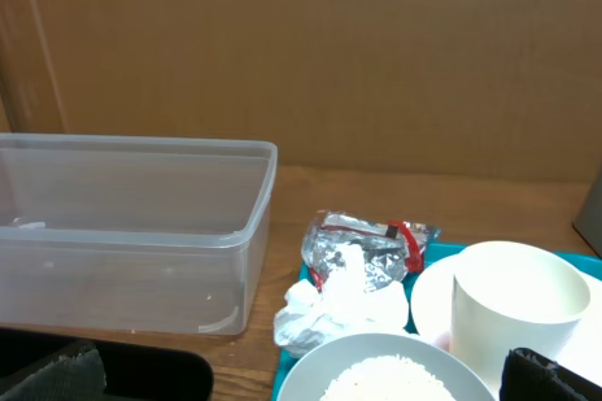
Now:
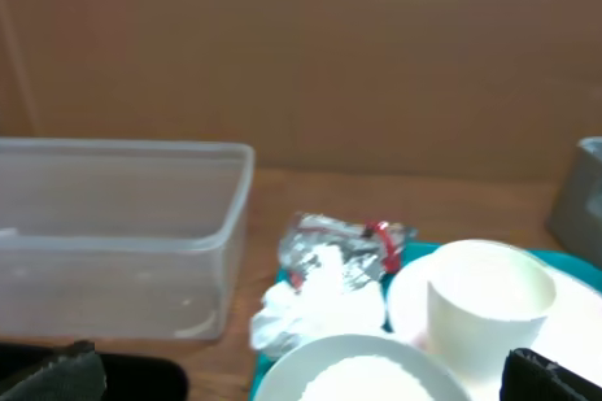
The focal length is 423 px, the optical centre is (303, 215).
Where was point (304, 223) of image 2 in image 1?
[327, 222]
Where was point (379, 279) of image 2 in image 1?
[402, 279]
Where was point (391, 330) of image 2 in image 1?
[414, 330]
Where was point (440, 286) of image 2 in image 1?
[467, 286]
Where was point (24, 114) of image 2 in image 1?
[53, 111]
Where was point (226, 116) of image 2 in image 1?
[249, 113]
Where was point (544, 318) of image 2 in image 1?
[576, 322]
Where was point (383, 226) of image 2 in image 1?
[406, 226]
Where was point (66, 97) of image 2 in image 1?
[94, 95]
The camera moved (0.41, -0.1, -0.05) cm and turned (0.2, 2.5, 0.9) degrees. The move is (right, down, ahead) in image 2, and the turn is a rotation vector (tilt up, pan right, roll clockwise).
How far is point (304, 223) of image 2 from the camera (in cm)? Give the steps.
In image 1: (327, 222)
Lens distortion: small
Without the rotation = (327, 222) rotated by (-0.2, -2.5, -0.9) degrees = (309, 223)
Disparity in x = 309 - 304 = 5 px, too small to triangulate
Depth ≈ 36.1 cm
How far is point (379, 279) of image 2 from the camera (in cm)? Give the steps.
In image 1: (402, 279)
Lens distortion: small
Without the rotation = (402, 279) rotated by (-0.2, -2.5, -0.9) degrees = (384, 279)
Disparity in x = 384 - 379 = 5 px, too small to triangulate
Depth ≈ 36.4 cm
